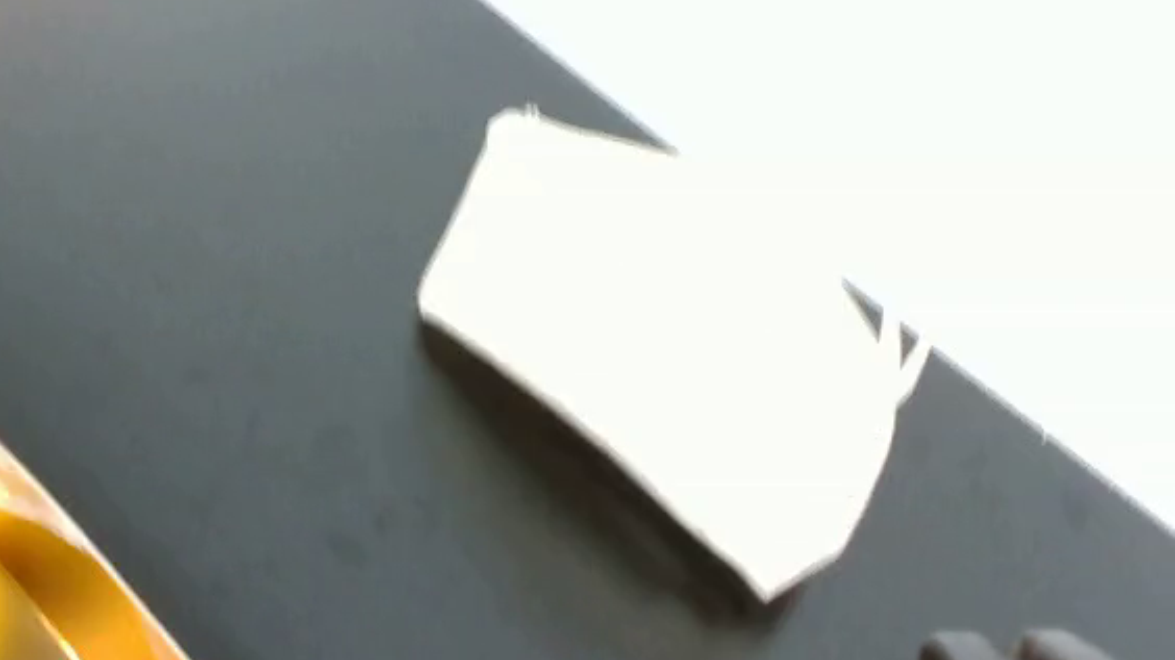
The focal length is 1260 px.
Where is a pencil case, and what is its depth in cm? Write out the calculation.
Position in the image: (676, 352)
Opposite edges: (480, 156), (871, 489)
Apparent size = √((871 - 480)² + (489 - 156)²) = 514 px
Real size ≈ 21.3 cm
Distance from the camera = focal length × real size / apparent size = 1260 × 21.3 / 514 = 52.2 cm
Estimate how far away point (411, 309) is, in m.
0.540
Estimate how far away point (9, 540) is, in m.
0.389
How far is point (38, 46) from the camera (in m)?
0.594
